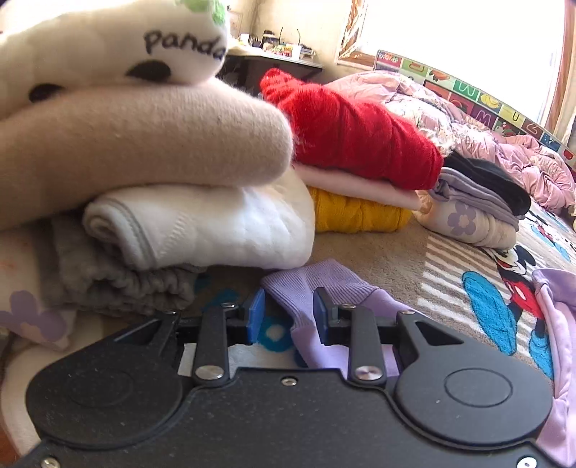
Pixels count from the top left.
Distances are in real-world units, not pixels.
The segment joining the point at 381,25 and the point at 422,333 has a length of 196 cm.
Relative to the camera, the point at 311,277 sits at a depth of 20 cm.
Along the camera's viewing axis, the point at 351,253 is 26 cm out.
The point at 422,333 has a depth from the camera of 9 cm.
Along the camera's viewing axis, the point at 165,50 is 10 cm out.
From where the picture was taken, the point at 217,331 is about 8 cm away.
